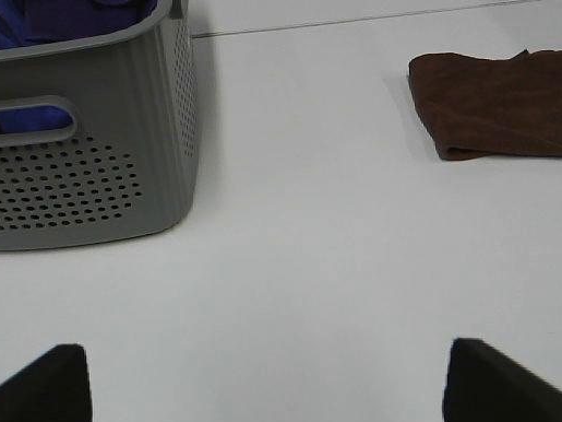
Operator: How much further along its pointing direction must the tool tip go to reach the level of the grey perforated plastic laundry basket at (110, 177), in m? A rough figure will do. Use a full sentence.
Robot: The along-axis distance from the fingertips to the grey perforated plastic laundry basket at (110, 177) works out to 0.30m.
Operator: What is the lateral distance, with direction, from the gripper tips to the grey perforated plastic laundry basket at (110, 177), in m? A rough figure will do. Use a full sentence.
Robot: Compared with the fingertips, the grey perforated plastic laundry basket at (110, 177) sits off to the side by 0.11m left.
